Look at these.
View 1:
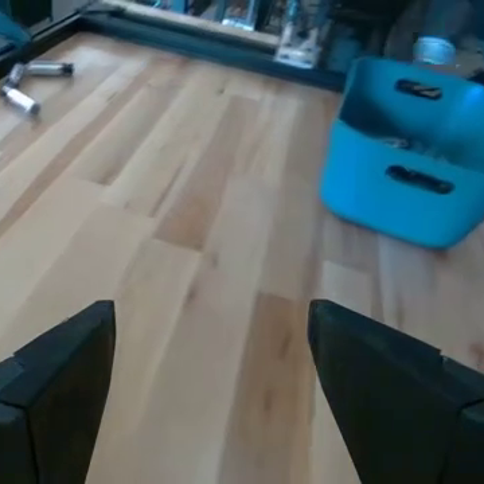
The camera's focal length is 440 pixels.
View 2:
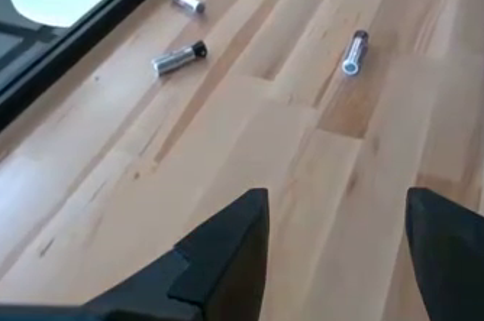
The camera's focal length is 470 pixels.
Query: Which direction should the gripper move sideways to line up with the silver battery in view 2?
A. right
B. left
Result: A.
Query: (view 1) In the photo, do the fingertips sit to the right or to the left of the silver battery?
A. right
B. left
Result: A.
